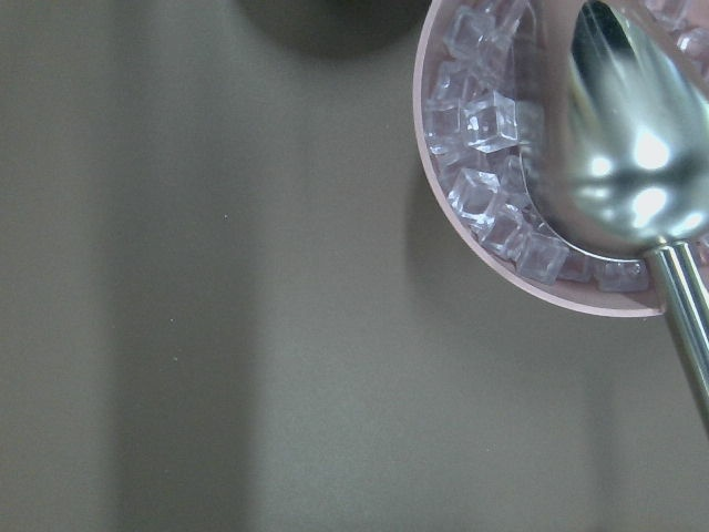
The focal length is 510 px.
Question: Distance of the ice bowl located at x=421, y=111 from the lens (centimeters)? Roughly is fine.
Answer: approximately 23 cm

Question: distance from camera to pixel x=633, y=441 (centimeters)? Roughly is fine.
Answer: approximately 34 cm

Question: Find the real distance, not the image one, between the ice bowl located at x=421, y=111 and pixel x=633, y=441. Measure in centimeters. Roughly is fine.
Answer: approximately 26 cm

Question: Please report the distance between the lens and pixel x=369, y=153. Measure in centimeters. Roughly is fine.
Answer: approximately 32 cm

